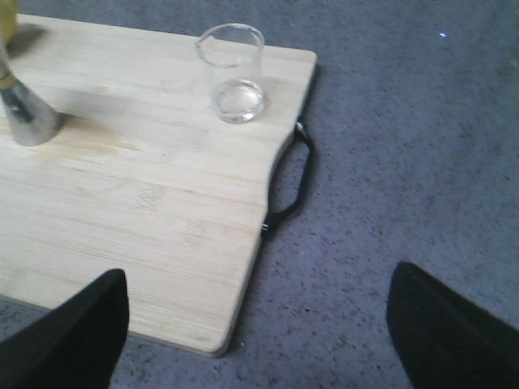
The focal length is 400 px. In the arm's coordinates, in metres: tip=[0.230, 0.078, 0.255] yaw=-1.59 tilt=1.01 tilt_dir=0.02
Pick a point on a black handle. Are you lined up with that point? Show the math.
Black handle: at (274, 218)
Spot straight below the gripper: (284, 388)
Offset right in the picture ≈ 0.000 m
Offset up in the picture ≈ 0.102 m
Picture right, in the arm's axes = (cos(yaw), sin(yaw)) = (cos(-1.59), sin(-1.59)) = (-0.019, -1.000)
Picture up, in the arm's axes = (-sin(yaw), cos(yaw)) = (1.000, -0.019)
Move = offset right × picture right + offset up × picture up = 0.000 × (-0.019, -1.000) + 0.102 × (1.000, -0.019) = (0.102, -0.002) m
Target = tip + move = (0.230, 0.078) + (0.102, -0.002) = (0.332, 0.076) m
Distance to move = √(0.102² + (-0.002)²) = 0.102 m
Lined up (within 0.02 m)? 0.102 ≥ 0.02, so no
